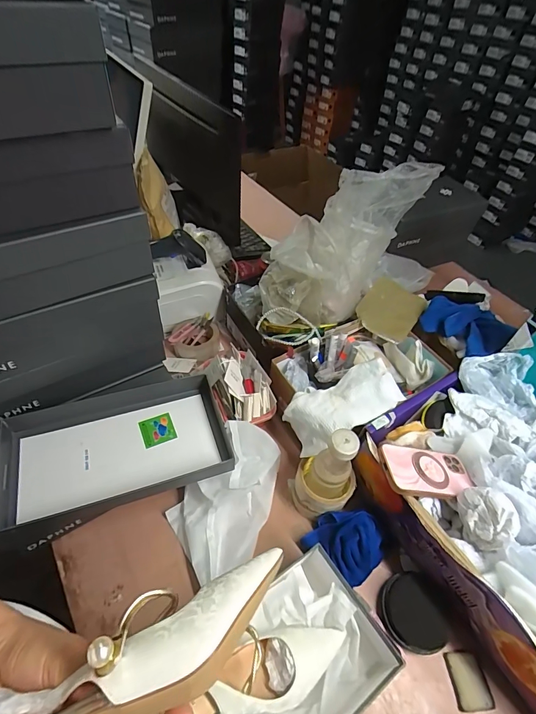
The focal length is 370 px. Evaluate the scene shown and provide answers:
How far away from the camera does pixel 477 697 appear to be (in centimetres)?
47.3

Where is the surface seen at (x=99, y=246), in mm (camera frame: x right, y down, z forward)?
(-207, -136, 453)

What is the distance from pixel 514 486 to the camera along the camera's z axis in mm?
497

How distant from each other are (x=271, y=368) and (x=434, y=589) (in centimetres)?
41.8

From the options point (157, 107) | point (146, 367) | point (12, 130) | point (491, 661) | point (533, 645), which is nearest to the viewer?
point (12, 130)

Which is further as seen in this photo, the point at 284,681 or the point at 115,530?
the point at 115,530

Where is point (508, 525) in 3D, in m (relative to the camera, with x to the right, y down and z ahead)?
(0.292, 0.205, 0.451)

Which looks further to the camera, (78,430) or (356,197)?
(356,197)

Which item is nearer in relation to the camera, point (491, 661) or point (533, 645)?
point (533, 645)

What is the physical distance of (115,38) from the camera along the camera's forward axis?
1.340 m

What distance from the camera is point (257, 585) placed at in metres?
0.300

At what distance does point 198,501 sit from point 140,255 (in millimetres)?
380

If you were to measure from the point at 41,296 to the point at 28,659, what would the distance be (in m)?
0.366

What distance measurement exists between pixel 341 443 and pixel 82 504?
1.108 feet

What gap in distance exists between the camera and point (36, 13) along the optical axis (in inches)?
12.31

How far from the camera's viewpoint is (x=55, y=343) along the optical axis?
52.0 cm

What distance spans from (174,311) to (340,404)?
41.5cm

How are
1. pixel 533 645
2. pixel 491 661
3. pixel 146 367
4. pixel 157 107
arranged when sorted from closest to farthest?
pixel 533 645, pixel 491 661, pixel 146 367, pixel 157 107

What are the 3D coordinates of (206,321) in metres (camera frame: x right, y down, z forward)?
(-0.140, -0.081, 0.835)

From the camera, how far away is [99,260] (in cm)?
46.7

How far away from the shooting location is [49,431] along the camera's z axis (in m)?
0.563

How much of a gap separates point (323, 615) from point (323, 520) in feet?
0.407

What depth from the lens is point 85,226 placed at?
1.413ft
